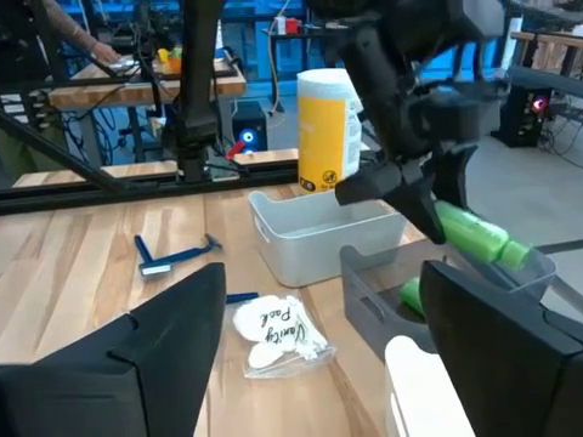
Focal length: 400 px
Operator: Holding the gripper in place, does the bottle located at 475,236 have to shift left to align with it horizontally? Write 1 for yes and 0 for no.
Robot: 1
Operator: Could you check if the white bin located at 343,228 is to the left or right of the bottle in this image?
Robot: left
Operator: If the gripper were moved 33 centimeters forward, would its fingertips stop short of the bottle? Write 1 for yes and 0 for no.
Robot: 0
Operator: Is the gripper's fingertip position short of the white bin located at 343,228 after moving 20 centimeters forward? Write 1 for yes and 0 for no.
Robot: 1
